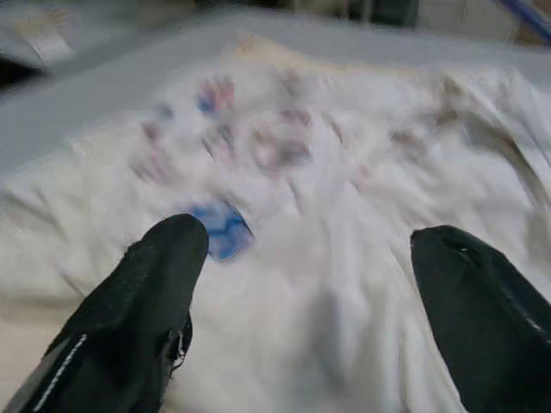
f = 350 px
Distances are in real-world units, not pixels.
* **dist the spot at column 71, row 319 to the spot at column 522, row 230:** 21.9 cm
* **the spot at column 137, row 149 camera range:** 26.8 cm
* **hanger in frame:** No
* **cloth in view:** Yes
